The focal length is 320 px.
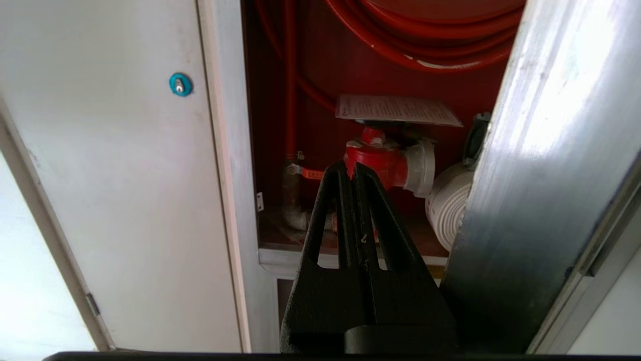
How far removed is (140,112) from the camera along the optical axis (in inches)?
27.97

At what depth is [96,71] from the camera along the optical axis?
2.204 ft

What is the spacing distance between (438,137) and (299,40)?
0.319 meters

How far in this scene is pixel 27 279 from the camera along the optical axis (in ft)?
3.143

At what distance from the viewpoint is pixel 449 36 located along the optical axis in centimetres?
45.2

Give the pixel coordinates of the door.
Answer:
(531, 165)

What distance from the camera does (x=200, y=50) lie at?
0.634 metres

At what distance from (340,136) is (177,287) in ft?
2.339

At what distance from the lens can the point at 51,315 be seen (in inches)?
40.70

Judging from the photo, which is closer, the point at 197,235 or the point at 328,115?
the point at 328,115

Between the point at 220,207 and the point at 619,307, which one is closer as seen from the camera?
the point at 619,307

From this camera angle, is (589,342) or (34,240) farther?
(34,240)

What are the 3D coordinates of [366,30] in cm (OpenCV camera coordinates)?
(6.7, -21.8, 47.7)

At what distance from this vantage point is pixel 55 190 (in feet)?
2.732

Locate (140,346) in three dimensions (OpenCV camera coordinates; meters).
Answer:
(-0.610, 0.565, 1.090)

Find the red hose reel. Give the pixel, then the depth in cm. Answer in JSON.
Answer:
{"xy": [425, 34], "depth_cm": 45.7}

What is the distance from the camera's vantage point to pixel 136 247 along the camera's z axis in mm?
913

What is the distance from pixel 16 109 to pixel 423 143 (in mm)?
881

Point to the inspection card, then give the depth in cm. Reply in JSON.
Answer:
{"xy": [395, 109], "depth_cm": 52.4}

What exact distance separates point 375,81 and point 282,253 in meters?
0.360

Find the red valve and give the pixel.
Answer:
[376,163]
